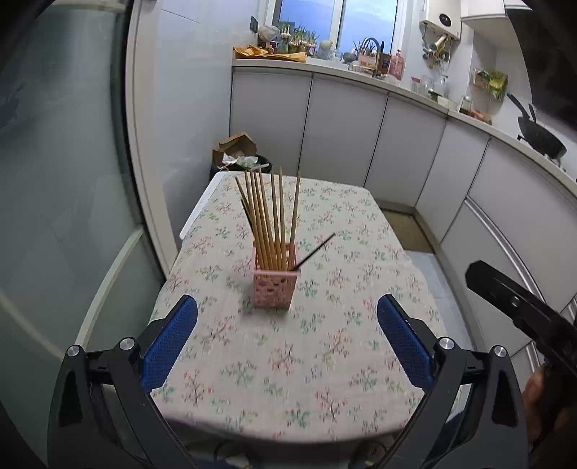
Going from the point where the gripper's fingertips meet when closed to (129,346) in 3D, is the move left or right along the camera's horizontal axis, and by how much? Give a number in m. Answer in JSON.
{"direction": "left", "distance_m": 0.062}

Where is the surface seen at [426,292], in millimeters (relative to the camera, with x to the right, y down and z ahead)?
(338, 137, 454)

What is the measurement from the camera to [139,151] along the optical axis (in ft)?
0.868

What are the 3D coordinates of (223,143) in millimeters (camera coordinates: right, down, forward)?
(-287, -405, 891)

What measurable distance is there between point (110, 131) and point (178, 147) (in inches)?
17.38

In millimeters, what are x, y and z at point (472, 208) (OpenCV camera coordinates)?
(854, -127, 759)

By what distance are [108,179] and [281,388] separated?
0.396 metres

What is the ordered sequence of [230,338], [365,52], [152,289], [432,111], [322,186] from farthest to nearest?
[365,52], [432,111], [322,186], [152,289], [230,338]

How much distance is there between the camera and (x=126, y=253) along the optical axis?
0.920 ft

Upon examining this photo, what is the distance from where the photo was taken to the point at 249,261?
0.479m

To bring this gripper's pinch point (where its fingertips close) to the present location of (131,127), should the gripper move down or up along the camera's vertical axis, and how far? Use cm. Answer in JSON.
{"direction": "up", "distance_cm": 18.9}

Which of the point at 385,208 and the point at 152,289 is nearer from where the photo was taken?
the point at 152,289

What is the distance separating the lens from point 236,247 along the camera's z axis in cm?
50.5

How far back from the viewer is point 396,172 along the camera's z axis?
3.841ft

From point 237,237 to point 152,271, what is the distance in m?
0.223

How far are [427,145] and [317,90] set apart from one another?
70.7cm

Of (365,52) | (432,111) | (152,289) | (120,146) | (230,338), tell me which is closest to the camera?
(120,146)

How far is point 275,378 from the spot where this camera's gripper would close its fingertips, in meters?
0.244

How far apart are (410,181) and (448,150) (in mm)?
326

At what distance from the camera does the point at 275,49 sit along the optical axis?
46.45 inches

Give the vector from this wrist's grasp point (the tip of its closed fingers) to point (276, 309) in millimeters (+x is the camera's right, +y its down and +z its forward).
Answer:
(-22, 101, 262)

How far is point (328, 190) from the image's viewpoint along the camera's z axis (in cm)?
76.3

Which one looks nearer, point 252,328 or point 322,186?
point 252,328

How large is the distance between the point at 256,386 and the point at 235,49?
4.150ft

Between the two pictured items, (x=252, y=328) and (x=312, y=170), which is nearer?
(x=252, y=328)

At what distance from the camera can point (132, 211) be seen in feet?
0.989

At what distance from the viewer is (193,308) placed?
10.6 centimetres
